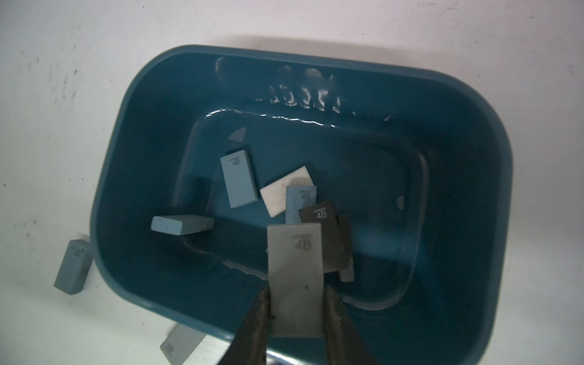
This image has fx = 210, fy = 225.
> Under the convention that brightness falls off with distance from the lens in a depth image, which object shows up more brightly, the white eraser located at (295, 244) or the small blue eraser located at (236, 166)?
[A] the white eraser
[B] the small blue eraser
[A]
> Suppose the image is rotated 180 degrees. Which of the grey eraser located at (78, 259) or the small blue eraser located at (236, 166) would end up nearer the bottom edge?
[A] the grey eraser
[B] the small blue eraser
[B]
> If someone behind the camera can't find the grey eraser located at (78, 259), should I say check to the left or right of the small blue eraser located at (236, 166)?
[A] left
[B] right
[A]
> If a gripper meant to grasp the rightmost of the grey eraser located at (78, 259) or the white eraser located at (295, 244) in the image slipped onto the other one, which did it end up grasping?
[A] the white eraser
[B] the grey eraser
[B]
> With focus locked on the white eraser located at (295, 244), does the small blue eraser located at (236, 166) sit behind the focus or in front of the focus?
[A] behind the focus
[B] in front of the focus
[A]
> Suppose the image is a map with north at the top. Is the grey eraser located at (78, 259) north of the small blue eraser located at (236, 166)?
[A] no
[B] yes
[A]
